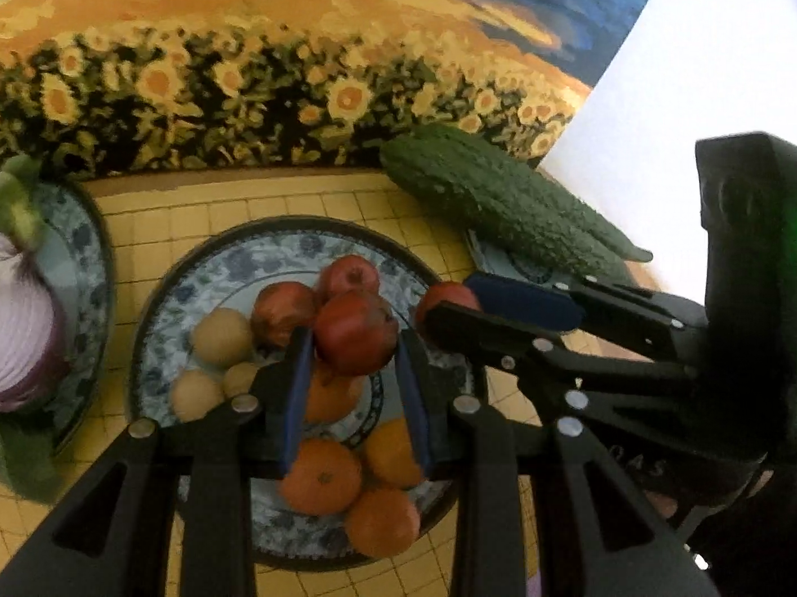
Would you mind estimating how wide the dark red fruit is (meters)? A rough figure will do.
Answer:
0.03 m
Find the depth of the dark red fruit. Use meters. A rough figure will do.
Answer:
0.11 m
